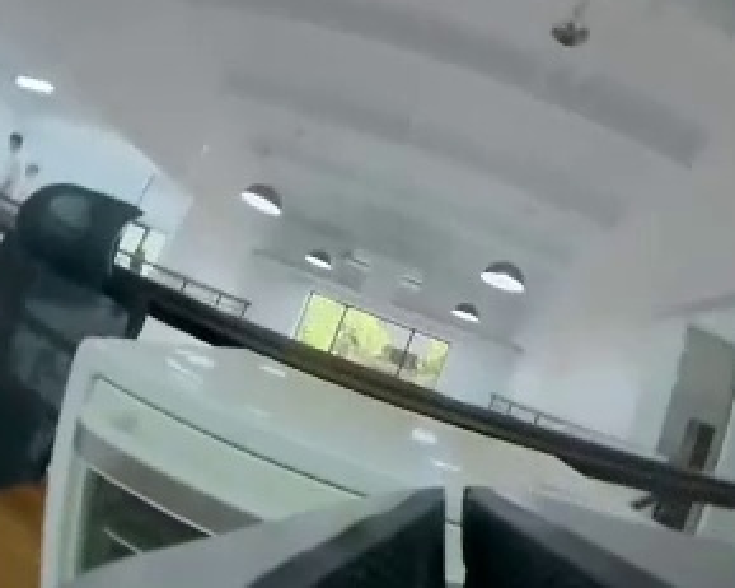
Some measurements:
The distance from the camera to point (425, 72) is 11 ft.
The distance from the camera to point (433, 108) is 13 ft.
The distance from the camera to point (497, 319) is 21 ft.
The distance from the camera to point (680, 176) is 9 ft.
